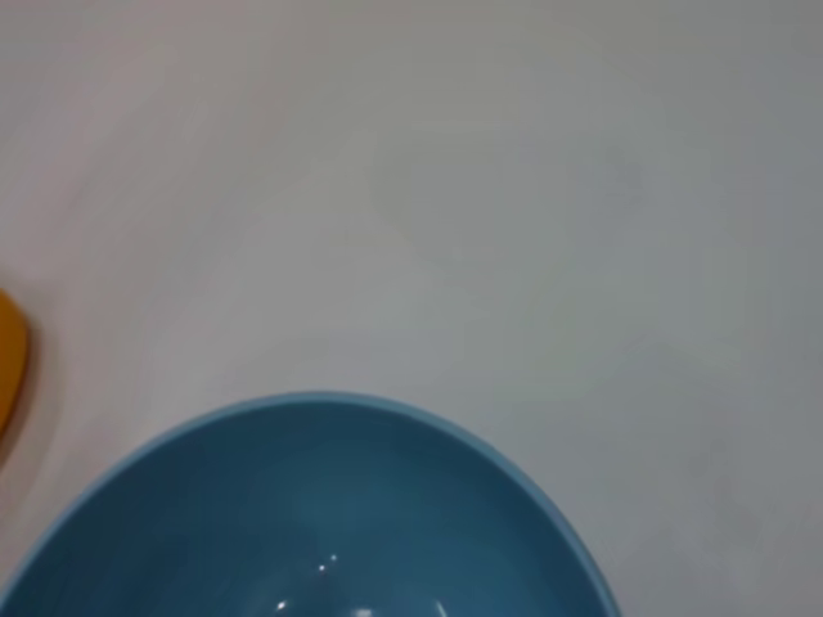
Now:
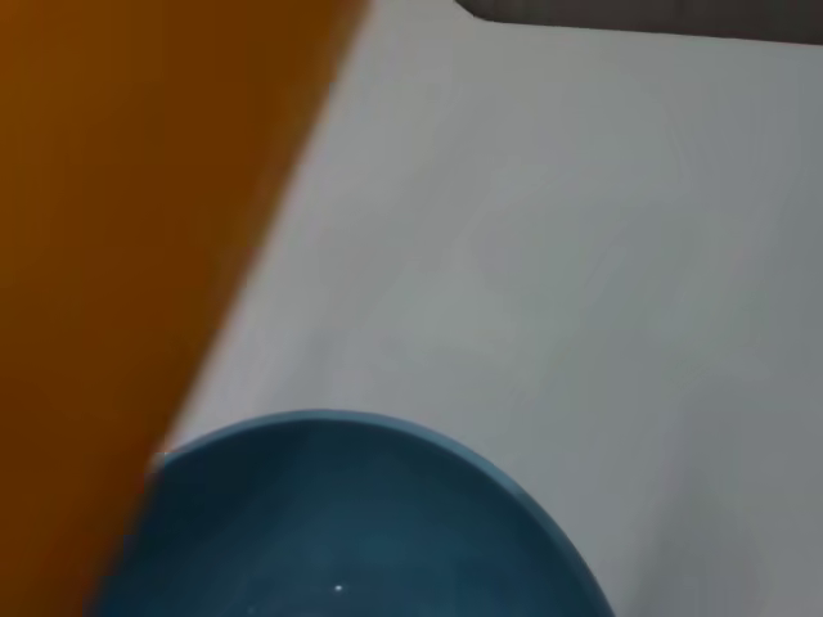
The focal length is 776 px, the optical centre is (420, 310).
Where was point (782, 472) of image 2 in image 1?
[533, 292]
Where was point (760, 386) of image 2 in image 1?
[520, 213]
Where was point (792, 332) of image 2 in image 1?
[554, 160]
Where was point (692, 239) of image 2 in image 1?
[467, 77]
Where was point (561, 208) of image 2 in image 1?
[340, 54]
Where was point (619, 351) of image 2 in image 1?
[388, 190]
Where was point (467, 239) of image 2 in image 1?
[243, 90]
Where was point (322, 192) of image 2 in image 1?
[92, 50]
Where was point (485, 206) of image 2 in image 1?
[263, 55]
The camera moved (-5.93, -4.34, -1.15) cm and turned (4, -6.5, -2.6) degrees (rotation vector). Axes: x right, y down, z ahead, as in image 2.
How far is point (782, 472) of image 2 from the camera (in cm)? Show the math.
Match in image 1: (533, 292)
Lens distortion: small
Without the rotation = (533, 292) rotated by (-4, 6.5, 2.6) degrees = (624, 354)
Disparity in x = 624 − 782 = -158 px
Pixels from centre = 624 − 420 = 204 px
Depth = (focal length × move right − pixels from centre × move ahead) ÷ disparity = (776 × (-5.93) − 204 × (-1.15)) ÷ (-158) = (-4601.68 − (-234.6)) ÷ (-158) = -4367.08 ÷ (-158) = 27.6 cm
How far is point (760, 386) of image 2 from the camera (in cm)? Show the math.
Match in image 1: (520, 213)
Lens distortion: small
Without the rotation = (520, 213) rotated by (-4, 6.5, 2.6) degrees = (613, 273)
Disparity in x = 613 − 760 = -147 px
Pixels from centre = 613 − 420 = 193 px
Depth = (focal length × move right − pixels from centre × move ahead) ÷ disparity = (776 × (-5.93) − 193 × (-1.15)) ÷ (-147) = (-4601.68 − (-221.95)) ÷ (-147) = -4379.73 ÷ (-147) = 29.8 cm
